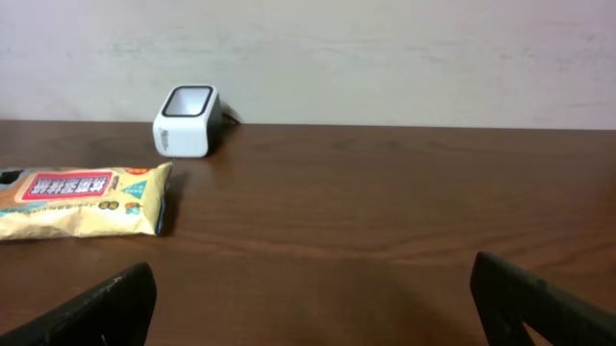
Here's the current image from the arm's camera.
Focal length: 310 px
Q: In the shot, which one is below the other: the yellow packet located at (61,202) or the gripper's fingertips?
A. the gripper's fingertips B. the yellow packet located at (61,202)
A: A
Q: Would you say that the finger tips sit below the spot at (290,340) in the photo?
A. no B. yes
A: A
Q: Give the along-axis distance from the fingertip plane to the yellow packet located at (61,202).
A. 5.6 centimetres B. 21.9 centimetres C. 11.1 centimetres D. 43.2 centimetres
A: B
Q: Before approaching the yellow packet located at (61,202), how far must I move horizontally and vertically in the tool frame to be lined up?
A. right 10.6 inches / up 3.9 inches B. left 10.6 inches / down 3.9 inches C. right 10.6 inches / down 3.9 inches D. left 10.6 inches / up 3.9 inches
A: B
